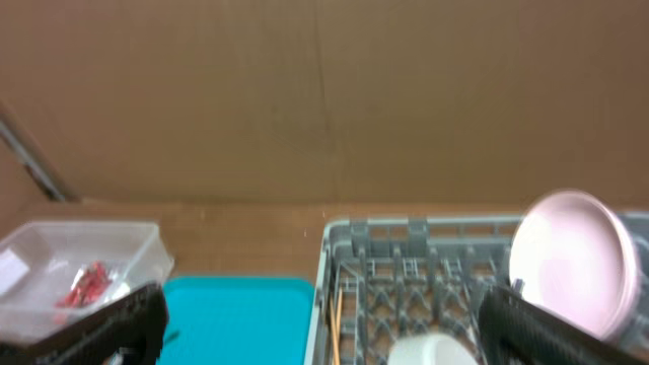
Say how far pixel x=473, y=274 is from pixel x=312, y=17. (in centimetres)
It's about 48.2 centimetres.
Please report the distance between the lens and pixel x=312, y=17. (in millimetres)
Pixel x=312, y=17 sits about 525 millimetres away.
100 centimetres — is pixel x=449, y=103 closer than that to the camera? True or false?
True
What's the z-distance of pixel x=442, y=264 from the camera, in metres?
It's 0.543 metres away.
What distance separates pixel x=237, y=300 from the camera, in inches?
Somewhere near 22.2 inches.
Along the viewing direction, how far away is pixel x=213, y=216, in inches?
Somewhere near 30.5 inches.
